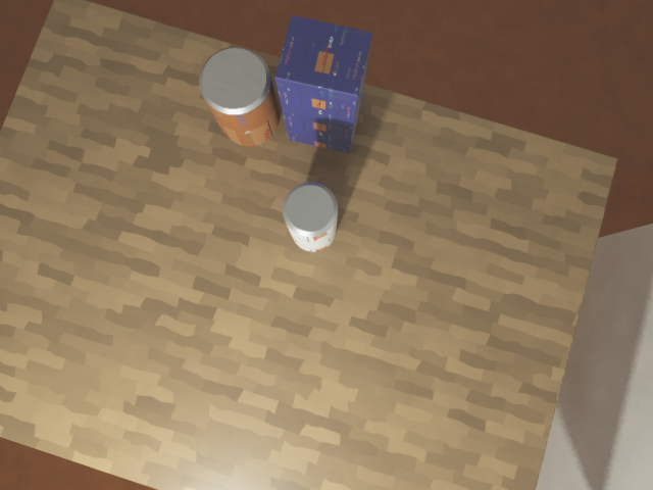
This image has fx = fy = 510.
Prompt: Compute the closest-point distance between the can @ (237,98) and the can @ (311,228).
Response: 0.097 m

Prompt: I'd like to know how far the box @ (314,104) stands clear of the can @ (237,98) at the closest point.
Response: 0.016 m

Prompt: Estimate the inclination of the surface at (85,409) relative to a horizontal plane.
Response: 0°

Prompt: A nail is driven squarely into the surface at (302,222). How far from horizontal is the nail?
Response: 90°

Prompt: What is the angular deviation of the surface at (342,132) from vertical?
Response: 0°

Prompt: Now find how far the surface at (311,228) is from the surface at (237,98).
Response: 0.160 m

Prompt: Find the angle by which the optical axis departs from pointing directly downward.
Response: 7°

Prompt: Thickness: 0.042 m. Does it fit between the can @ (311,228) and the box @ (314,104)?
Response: yes

